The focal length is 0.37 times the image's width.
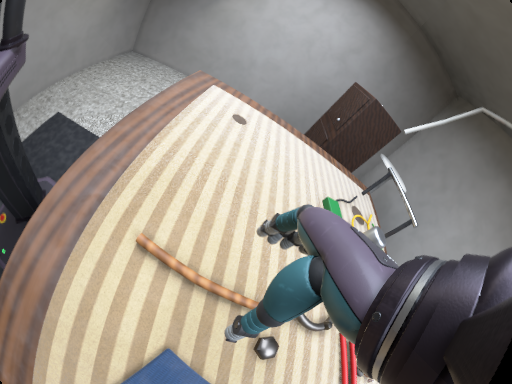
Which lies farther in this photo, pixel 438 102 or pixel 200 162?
pixel 438 102

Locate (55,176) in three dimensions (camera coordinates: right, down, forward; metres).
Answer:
(-1.261, -0.097, 0.727)

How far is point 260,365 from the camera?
288 millimetres

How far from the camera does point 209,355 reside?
25.9 cm

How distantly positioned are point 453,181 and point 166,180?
280.6cm

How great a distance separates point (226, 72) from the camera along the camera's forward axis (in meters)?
2.144

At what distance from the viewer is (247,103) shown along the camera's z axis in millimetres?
927

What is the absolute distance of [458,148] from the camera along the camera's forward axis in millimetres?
1441

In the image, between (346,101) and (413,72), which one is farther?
(413,72)

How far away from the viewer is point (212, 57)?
2.000 meters

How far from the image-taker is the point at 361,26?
1.408 metres

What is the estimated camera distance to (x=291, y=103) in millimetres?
2357

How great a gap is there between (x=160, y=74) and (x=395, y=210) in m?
3.597

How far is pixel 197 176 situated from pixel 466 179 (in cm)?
274.4

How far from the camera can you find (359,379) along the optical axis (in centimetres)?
35.0

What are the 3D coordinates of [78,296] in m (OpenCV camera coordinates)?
(-0.301, 0.177, 0.189)

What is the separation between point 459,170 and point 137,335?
9.782 feet

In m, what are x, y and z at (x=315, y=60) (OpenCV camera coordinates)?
(0.725, -1.602, 1.876)

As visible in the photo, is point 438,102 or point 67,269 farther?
point 438,102

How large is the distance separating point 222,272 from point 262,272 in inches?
4.09

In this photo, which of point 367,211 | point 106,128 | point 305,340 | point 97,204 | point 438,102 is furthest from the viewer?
point 438,102

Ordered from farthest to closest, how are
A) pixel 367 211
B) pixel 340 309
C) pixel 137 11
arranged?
pixel 137 11 > pixel 367 211 > pixel 340 309

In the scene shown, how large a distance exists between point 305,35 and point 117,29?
2.299m
